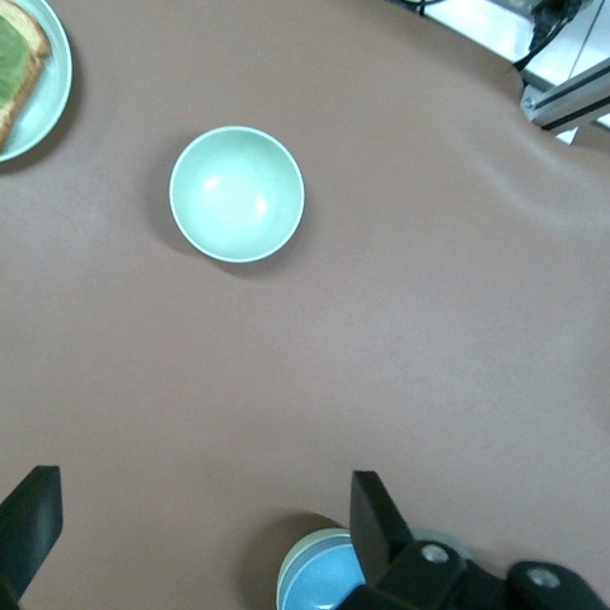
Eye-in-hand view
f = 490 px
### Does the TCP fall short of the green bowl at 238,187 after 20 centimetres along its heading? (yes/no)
yes

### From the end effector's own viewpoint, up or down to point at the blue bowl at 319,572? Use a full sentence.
In the camera picture, the vertical way to aim at the blue bowl at 319,572 is down.

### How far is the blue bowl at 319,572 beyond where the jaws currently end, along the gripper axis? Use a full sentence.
The blue bowl at 319,572 lies ahead of the gripper tips, along the gripper axis, by 34.3 centimetres.

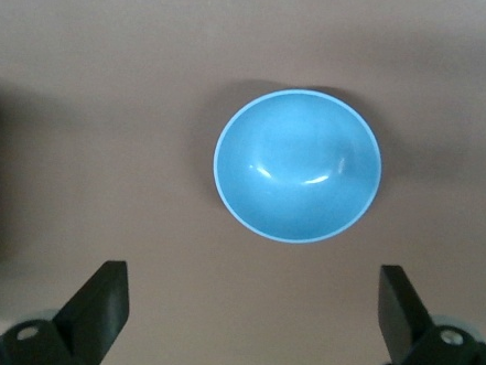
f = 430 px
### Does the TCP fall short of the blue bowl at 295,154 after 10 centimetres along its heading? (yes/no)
yes

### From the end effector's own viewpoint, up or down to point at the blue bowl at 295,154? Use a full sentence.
In the camera picture, the vertical way to aim at the blue bowl at 295,154 is up.

